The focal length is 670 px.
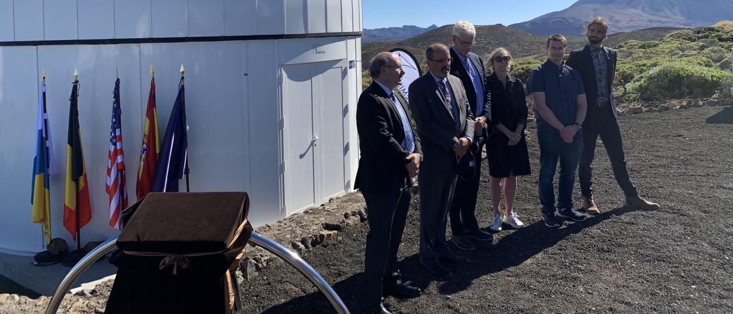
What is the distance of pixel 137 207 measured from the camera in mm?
3154

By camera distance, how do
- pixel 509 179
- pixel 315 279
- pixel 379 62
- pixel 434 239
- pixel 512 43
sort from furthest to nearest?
pixel 512 43 > pixel 509 179 > pixel 434 239 > pixel 379 62 > pixel 315 279

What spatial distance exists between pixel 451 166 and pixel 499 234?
1.39m

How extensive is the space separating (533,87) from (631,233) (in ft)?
5.24

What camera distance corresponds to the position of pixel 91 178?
281 inches

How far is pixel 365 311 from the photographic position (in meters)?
4.63

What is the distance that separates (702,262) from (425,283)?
7.28ft

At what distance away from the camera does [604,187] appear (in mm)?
7844

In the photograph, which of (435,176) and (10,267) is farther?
(10,267)

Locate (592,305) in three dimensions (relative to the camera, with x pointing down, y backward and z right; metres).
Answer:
(1.02, -4.63, 1.56)

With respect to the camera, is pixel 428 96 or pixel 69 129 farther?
pixel 69 129

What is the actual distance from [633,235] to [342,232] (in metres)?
2.68

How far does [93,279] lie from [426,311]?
11.6 ft

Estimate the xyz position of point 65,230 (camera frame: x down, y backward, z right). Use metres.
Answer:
(0.80, -7.36, -3.30)

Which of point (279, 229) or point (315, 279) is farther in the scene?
point (279, 229)

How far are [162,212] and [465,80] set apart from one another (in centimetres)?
331

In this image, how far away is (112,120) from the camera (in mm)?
6691

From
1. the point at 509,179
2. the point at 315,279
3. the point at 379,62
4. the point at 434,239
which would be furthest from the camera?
the point at 509,179

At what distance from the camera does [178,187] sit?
22.7 feet

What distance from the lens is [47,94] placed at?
7.06 meters

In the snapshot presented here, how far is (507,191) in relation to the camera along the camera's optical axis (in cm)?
637

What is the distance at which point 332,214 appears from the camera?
269 inches

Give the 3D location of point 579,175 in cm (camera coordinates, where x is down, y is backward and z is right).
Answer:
(19, -686, 218)
